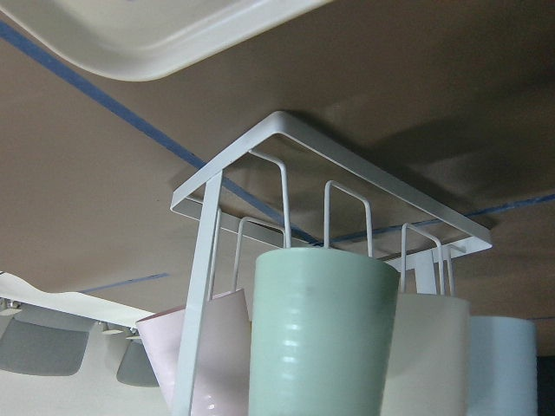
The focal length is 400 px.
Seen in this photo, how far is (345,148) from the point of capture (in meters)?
0.24

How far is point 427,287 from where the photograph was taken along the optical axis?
0.36m

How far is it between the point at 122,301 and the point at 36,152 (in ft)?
1.33

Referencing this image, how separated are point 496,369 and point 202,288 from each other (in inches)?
7.52

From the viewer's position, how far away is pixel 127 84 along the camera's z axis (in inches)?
8.14

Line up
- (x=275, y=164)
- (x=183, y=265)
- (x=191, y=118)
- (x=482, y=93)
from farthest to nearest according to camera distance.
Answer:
(x=183, y=265) → (x=275, y=164) → (x=191, y=118) → (x=482, y=93)

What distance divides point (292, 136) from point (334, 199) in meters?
0.10

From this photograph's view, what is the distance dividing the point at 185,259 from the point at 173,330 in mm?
195

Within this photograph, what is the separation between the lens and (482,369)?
0.26 m

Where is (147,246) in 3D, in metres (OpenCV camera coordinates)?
(-0.132, 0.037, 0.408)

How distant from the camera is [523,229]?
1.077 ft

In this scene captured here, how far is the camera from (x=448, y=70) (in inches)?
7.37

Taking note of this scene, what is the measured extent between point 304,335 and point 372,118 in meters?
0.12

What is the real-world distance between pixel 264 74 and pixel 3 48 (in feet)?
0.41

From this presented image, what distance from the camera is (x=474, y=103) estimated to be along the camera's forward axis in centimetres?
20.5

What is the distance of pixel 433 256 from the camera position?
372 mm

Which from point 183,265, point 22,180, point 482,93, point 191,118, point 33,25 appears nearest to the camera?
point 33,25

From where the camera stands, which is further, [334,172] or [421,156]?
[334,172]

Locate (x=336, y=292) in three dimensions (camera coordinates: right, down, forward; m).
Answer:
(0.026, 0.036, 0.175)

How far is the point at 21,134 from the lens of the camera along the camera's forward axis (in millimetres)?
249

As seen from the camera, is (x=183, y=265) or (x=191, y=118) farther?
(x=183, y=265)

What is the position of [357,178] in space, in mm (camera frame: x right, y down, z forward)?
(54, -22, 272)
